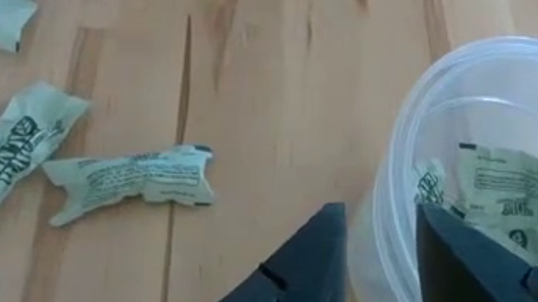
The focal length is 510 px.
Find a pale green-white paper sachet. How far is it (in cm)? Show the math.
Position in the image: (161, 177)
Edge pixels: (68, 191), (204, 172)
Apparent size = √((204 - 68)² + (191 - 172)²) = 137 px
Actual size ≈ 4.7 cm
Depth = focal length · actual size / apparent size = 510 · 4.7 / 137 = 17.5 cm
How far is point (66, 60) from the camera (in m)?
0.203
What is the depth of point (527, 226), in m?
0.179
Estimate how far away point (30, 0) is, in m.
0.205
